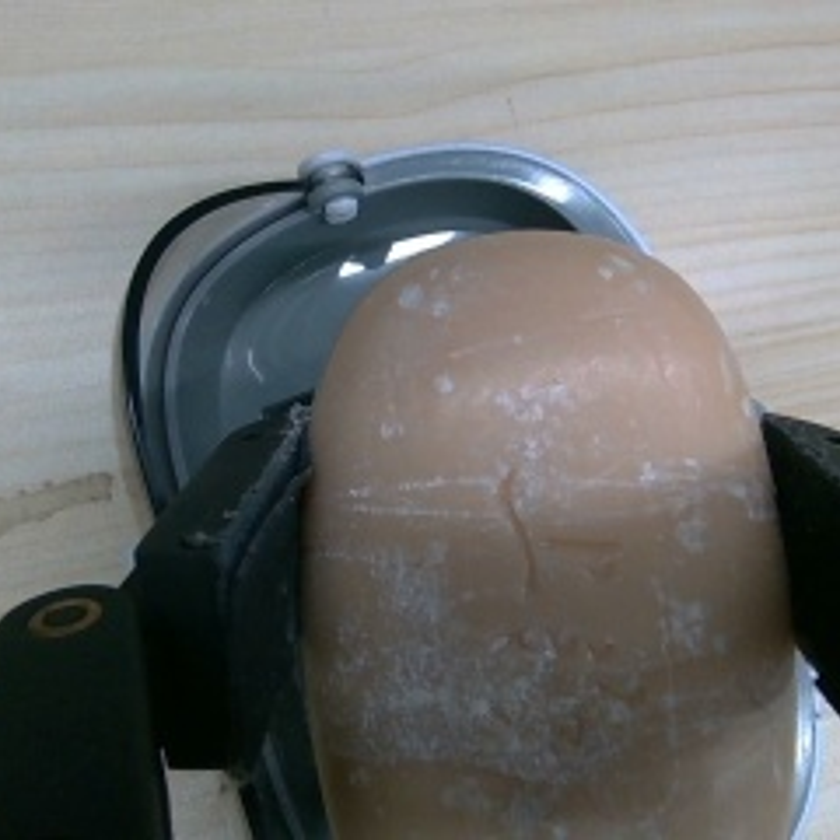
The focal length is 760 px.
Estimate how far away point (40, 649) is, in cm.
6.3
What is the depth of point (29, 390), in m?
0.148
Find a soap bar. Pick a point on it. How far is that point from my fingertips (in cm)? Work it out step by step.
Where the fingertips would meet: pixel (538, 463), depth: about 11.2 cm
Soap bar: pixel (547, 638), depth: about 7.4 cm
Forward = object depth - fingertip depth = 7.4 - 11.2 = -3.8 cm
Right of the fingertips: about -0.3 cm
Down from the fingertips: about 1.5 cm
Distance = sqrt(forward^2 + right^2 + down^2) = sqrt((-3.8)^2 + (-0.3)^2 + 1.5^2) = 4.1 cm
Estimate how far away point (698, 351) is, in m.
0.087
